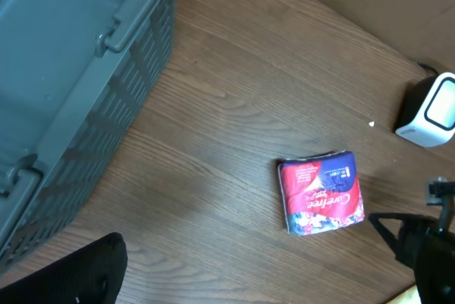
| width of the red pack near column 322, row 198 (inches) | 5.1 |
